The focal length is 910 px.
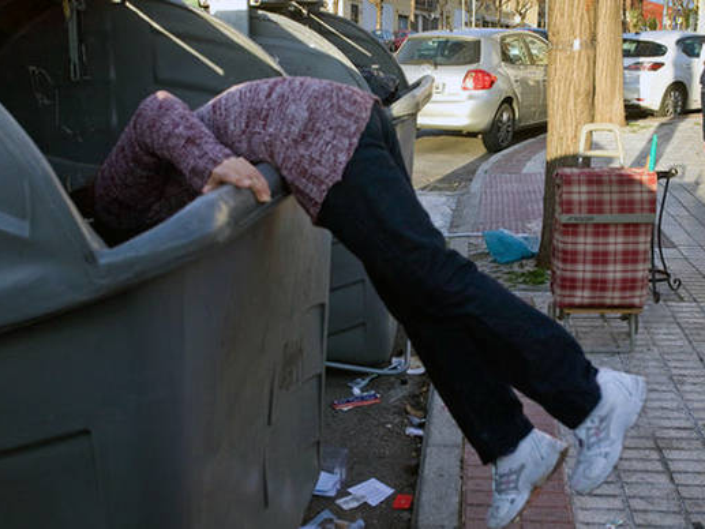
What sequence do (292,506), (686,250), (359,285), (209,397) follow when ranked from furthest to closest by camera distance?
(686,250)
(359,285)
(292,506)
(209,397)

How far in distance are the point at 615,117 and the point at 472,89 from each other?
2510 mm

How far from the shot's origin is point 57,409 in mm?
1656

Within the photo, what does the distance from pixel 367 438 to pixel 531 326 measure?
6.10ft

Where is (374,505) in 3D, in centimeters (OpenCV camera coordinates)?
(8, 92, 347)

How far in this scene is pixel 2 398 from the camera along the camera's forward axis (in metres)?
1.61

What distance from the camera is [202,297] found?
5.93ft

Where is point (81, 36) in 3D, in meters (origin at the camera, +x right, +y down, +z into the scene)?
(-1.10, -0.93, 3.69)

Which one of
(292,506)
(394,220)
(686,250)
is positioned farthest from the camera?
(686,250)

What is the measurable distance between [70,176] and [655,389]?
2786 millimetres

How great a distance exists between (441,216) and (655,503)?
540 cm

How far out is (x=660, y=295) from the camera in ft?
18.5

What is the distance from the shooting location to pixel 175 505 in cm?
178

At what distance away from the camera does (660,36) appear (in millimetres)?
16188

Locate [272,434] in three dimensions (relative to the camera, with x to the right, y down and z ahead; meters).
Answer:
(-0.22, 0.46, 2.45)

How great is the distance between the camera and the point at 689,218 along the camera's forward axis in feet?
25.9

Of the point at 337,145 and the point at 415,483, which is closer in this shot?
the point at 337,145

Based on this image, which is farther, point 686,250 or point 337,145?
point 686,250

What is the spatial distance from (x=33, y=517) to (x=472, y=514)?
6.00 feet

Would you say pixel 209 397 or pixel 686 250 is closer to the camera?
pixel 209 397

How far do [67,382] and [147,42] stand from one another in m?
2.42

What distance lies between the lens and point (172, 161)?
220cm

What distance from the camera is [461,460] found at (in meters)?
3.61
